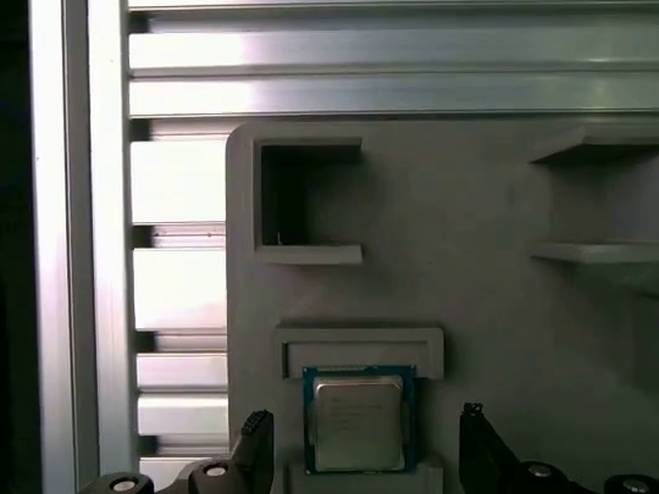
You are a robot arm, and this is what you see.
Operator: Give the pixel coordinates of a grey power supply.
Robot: Not in the image.
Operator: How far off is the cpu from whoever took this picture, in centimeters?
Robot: Approximately 16.1 cm.
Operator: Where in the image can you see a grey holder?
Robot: (486,303)
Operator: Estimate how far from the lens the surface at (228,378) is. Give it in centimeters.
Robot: Approximately 17.6 cm.
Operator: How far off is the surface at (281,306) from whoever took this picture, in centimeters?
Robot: Approximately 17.4 cm.
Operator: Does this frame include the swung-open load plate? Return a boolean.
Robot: False
